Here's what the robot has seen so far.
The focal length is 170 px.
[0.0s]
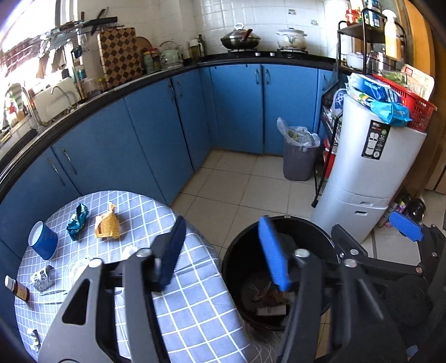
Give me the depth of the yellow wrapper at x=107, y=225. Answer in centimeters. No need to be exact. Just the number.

24

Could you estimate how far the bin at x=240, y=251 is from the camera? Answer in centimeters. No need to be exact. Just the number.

33

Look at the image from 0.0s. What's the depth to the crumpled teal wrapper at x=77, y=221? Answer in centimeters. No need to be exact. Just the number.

25

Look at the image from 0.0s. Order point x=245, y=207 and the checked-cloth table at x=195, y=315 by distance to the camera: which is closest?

checked-cloth table at x=195, y=315

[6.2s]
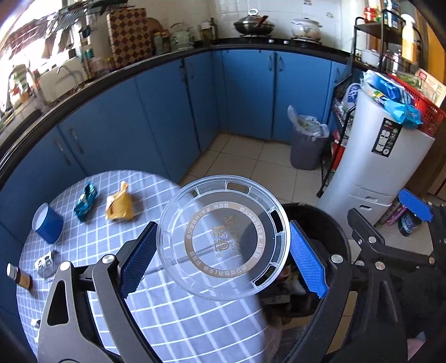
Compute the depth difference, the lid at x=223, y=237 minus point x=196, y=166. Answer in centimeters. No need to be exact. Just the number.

-113

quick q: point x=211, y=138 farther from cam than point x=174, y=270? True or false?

True

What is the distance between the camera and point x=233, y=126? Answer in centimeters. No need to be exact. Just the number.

141

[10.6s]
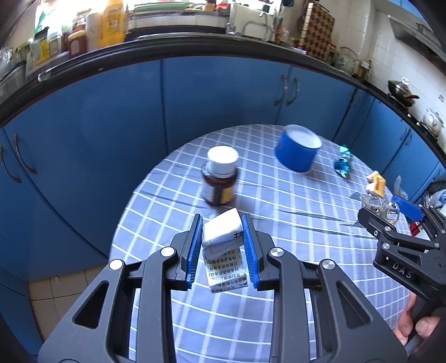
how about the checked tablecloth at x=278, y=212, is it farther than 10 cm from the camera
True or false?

True

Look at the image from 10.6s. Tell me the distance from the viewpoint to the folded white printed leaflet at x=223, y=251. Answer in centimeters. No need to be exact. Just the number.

12

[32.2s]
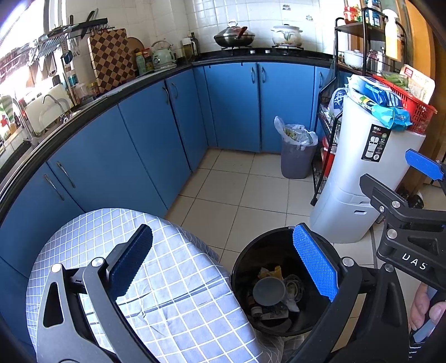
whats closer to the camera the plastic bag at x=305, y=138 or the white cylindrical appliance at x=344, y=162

white cylindrical appliance

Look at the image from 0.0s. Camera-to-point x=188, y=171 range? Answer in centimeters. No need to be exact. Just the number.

122

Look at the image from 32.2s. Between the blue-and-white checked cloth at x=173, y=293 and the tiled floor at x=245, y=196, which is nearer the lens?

blue-and-white checked cloth

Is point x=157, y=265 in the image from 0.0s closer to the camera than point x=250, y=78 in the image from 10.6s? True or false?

True

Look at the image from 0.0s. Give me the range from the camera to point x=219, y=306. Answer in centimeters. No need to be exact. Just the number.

16

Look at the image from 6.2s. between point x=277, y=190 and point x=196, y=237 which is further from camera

point x=277, y=190

